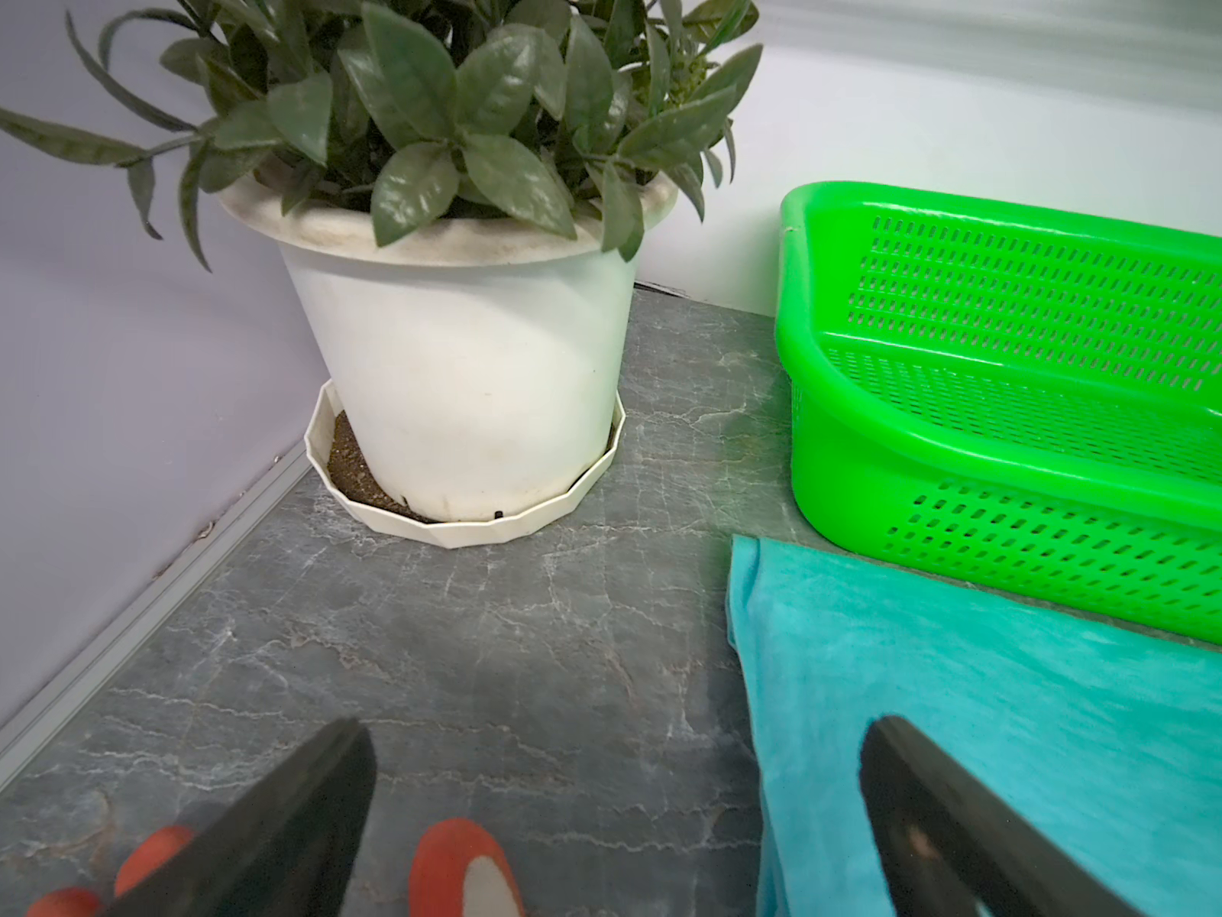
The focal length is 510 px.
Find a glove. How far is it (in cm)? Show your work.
Pixel: (464, 866)
Edges: (412, 867), (509, 867)
Apparent size = 509 - 412 = 97 px
Physical size ≈ 2.8 cm
Distance = focal length · physical size / apparent size = 510 · 2.8 / 97 = 14.7 cm
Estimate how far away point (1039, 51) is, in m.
0.313
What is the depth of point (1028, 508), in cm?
19.2
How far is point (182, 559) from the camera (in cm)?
23.6
